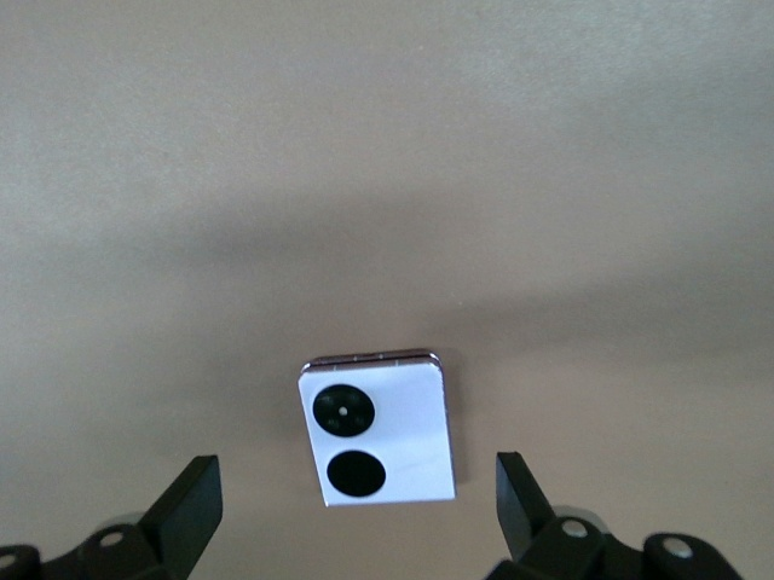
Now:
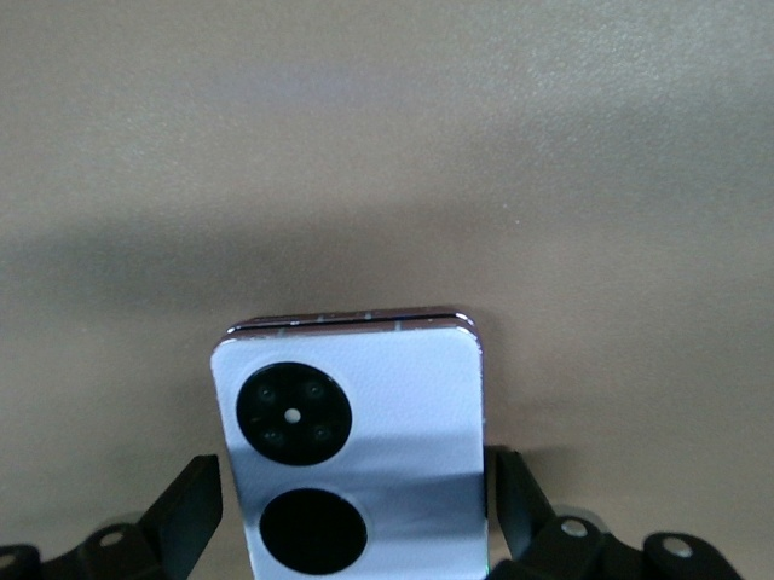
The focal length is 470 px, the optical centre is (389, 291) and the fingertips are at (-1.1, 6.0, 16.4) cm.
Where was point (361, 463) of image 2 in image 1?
[381, 436]
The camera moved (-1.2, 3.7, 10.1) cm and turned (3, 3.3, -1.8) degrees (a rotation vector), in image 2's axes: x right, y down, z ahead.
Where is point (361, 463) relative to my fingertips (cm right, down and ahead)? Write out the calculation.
Same point in image 1: (381, 436)
Lens distortion: small, but there's too little parallax to triangulate reliably
Depth by eye: about 12.6 cm
Right of the camera = (x - centre x) * depth / focal length = (361 - 389) * 12.6 / 470 = -0.8 cm
Down from the camera = (y - centre y) * depth / focal length = (463 - 291) * 12.6 / 470 = 4.6 cm
Offset = (right, down, depth) - fingertips = (-0.8, 4.6, 12.6) - (-1.1, 6.0, 16.4) = (0.3, -1.4, -3.8) cm
Between the fingers? maybe
